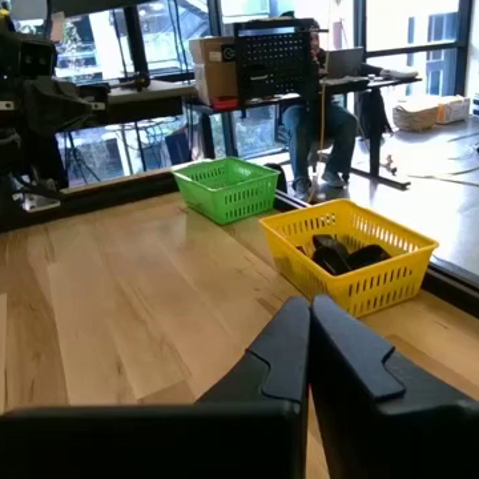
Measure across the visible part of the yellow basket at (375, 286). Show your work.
Real size ≈ 17.1 cm
Edge pixels: (264, 218), (418, 291)
Apparent size = √((418 - 264)² + (291 - 218)²) = 170 px
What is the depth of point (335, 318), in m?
0.089
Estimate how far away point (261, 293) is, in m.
0.436
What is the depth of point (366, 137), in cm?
343.0
